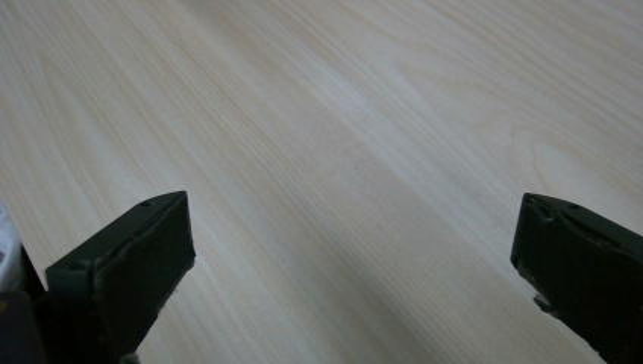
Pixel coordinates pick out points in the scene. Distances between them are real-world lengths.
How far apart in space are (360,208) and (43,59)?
0.251 meters

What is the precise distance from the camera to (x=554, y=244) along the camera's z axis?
0.075m

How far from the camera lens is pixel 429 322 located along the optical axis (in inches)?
6.21

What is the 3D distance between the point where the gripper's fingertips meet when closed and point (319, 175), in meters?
0.076

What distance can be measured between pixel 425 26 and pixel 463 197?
4.54 inches

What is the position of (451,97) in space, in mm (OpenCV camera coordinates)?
(77, -50, 195)

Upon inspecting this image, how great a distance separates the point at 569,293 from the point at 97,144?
0.801 feet

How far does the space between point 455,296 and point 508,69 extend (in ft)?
0.453

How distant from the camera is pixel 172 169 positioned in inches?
7.76

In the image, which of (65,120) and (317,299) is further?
(65,120)

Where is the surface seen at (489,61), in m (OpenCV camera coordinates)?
(0.103, -0.073, 0.200)

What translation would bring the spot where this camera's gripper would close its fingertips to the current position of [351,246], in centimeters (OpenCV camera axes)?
(0.7, 2.7, 6.0)

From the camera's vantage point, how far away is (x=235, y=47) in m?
0.222

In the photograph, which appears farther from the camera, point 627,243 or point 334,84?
point 334,84

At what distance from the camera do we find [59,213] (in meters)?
0.195

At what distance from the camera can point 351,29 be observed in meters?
0.217

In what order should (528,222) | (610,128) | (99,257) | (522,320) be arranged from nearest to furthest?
(99,257), (528,222), (522,320), (610,128)

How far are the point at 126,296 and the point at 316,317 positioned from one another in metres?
0.115

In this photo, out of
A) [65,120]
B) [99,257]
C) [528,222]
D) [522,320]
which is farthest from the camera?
[65,120]

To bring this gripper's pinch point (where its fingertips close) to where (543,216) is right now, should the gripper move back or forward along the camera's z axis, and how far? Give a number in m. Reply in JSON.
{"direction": "back", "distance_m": 0.035}

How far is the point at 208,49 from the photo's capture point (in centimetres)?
22.3

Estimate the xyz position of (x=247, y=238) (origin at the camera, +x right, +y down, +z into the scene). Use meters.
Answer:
(-0.040, 0.031, 0.179)

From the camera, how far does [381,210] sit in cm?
17.8

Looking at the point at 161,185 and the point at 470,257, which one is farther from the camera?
the point at 161,185

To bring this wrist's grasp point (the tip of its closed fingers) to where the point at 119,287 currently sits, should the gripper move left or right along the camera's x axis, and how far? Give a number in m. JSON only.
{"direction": "left", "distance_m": 0.047}

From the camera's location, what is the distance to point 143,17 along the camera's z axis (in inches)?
9.42

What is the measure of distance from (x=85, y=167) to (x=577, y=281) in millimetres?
244
